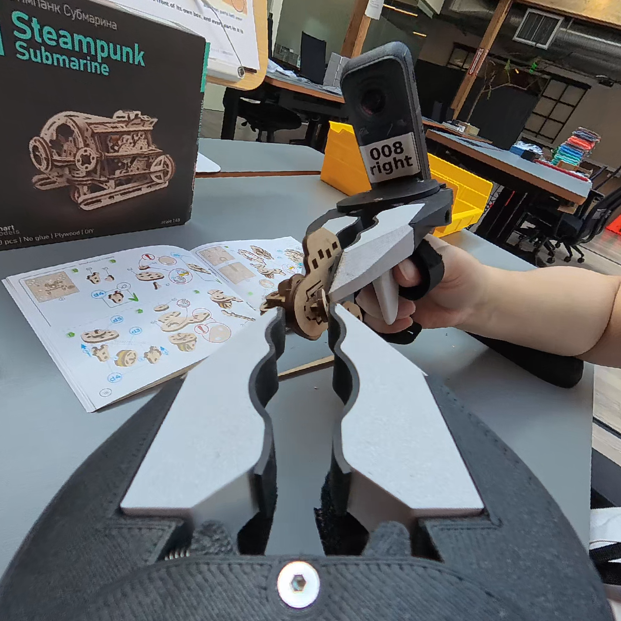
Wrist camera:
**Question:** Is the spot at pixel x=316, y=184 nearer to the camera than the spot at pixel x=344, y=78, or the other way round?
**Answer:** The spot at pixel x=344, y=78, I think.

**Question:** The spot at pixel x=332, y=419 or the spot at pixel x=54, y=470, which one's closer?
**Answer:** Looks like the spot at pixel x=54, y=470.

**Question:** Depth estimate for the spot at pixel x=607, y=407, please. Use millimetres.
**Answer:** Roughly 1826 mm.

**Question:** Order the spot at pixel x=351, y=421 and the spot at pixel x=39, y=429 by distance to the camera: which is closest?
**Answer:** I'd say the spot at pixel x=351, y=421.

